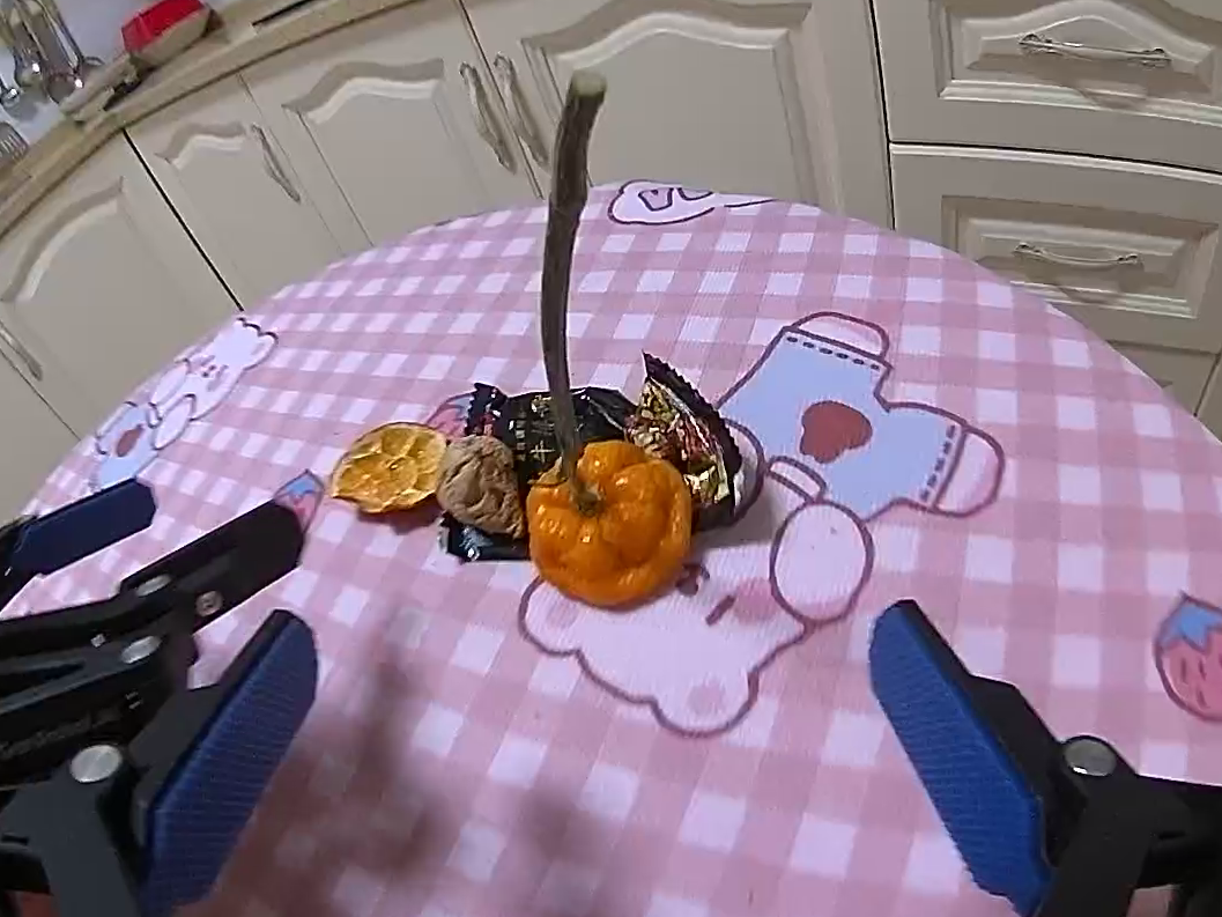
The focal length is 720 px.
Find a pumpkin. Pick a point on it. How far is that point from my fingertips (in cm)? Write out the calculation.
Where the fingertips would meet: pixel (601, 610), depth ~ 12.9 cm
Pumpkin: pixel (612, 538), depth ~ 17.0 cm
Ahead = object depth - fingertip depth = 17.0 - 12.9 = 4.1 cm
Right of the fingertips ~ 0.3 cm
Down from the fingertips ~ -0.7 cm
Total distance = sqrt(ahead**2 + right**2 + down**2) = sqrt(4.1**2 + 0.3**2 + (-0.7)**2) = 4.2 cm
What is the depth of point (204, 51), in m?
1.02
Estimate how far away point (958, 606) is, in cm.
14.6
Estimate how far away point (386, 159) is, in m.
0.87
